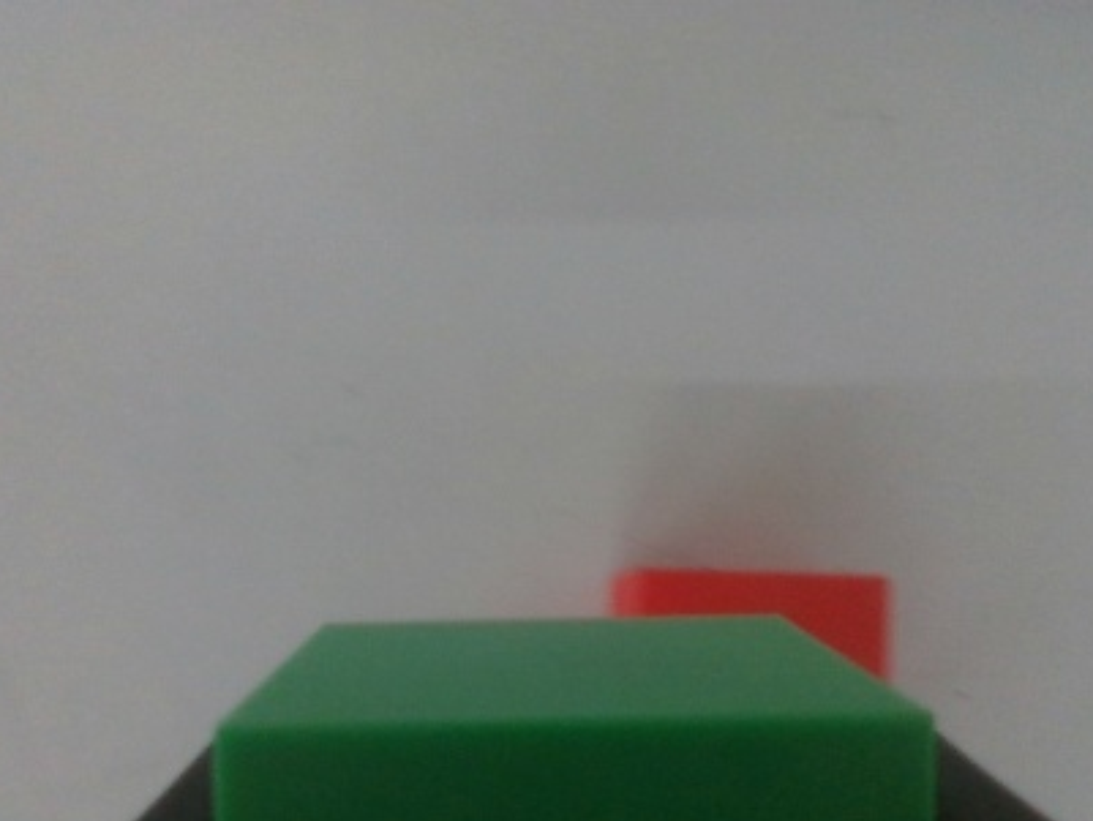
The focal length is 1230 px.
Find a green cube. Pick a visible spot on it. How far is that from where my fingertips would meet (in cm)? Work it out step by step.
Where the fingertips would meet: pixel (589, 794), depth ≈ 11.9 cm
Green cube: pixel (541, 800), depth ≈ 9.2 cm
Ahead = object depth - fingertip depth = 9.2 - 11.9 = -2.7 cm
Right of the fingertips ≈ -0.4 cm
Down from the fingertips ≈ -0.6 cm
Total distance = √(ahead² + right² + down²) = √((-2.7)² + (-0.4)² + (-0.6)²) = 2.8 cm
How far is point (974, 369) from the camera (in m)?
0.29
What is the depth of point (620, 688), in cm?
11.3
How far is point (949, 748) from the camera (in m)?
0.10
